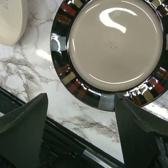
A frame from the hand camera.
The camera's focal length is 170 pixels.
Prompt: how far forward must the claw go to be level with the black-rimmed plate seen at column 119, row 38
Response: Approx. 5.8 inches

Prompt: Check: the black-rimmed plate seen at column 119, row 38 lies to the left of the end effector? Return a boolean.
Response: False

